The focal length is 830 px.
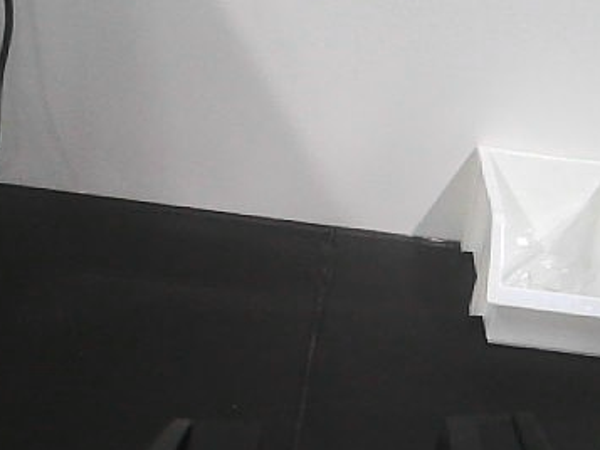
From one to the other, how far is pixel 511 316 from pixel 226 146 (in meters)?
0.355

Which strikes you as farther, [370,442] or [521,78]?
[521,78]

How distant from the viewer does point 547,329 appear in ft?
2.348

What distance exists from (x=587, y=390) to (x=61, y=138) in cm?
58.3

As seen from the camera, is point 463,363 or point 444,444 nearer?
point 444,444

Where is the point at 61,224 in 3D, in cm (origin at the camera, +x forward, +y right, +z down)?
(86.8, -24.2, 0.0)

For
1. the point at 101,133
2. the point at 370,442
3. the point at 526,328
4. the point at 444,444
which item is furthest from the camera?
the point at 101,133

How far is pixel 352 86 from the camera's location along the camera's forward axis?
84.7 cm

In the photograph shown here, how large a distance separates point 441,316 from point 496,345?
0.199 ft

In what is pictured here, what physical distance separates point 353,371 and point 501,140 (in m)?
0.323

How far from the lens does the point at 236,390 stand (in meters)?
0.646

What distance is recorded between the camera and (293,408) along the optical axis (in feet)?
2.064

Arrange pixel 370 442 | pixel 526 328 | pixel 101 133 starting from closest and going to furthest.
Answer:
pixel 370 442
pixel 526 328
pixel 101 133

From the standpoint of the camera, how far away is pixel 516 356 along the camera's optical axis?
0.709 metres

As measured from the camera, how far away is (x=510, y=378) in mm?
680

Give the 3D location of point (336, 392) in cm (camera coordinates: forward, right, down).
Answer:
(65.2, 2.9, 13.3)

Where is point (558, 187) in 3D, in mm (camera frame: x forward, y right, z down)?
(847, 268, -39)

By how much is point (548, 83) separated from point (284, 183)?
0.963ft

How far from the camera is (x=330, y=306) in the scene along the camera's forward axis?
2.509 ft

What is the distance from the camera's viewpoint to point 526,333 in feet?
2.376

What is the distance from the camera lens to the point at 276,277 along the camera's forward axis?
806 mm

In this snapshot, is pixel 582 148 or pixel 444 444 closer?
pixel 444 444

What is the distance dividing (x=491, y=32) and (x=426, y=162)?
148mm
